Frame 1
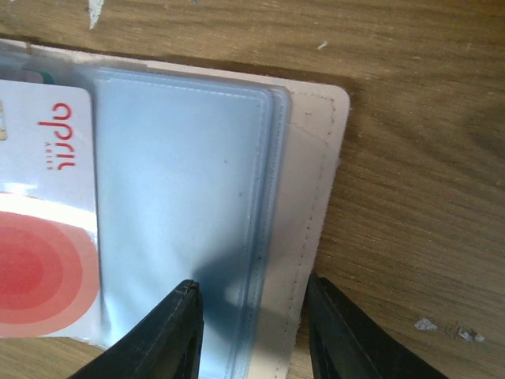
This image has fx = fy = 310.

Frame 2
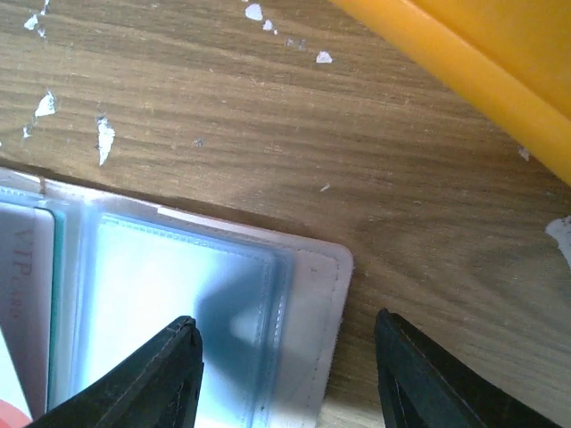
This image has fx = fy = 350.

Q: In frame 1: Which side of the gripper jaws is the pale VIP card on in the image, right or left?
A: left
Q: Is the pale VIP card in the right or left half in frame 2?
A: left
